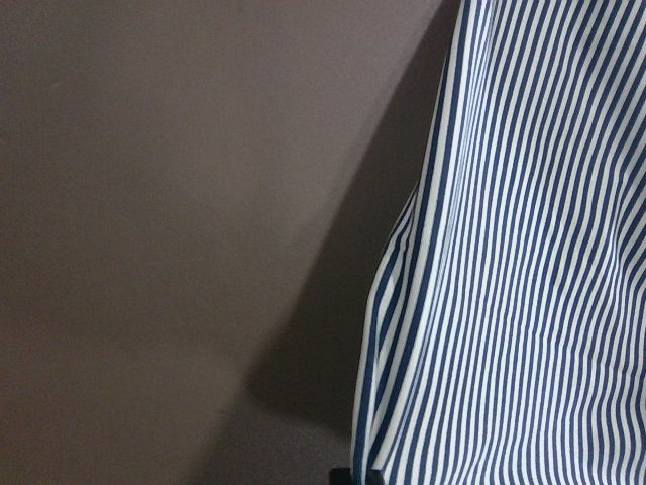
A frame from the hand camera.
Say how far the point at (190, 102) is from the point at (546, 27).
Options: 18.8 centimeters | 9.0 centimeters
18.8 centimeters
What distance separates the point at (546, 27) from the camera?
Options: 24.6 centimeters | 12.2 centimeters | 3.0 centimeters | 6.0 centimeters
24.6 centimeters
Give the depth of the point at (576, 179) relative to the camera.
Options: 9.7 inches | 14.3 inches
9.7 inches
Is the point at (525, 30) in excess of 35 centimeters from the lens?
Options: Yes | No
No
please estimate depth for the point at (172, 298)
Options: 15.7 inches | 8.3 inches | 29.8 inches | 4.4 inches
8.3 inches
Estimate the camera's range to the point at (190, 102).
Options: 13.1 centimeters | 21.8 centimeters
21.8 centimeters
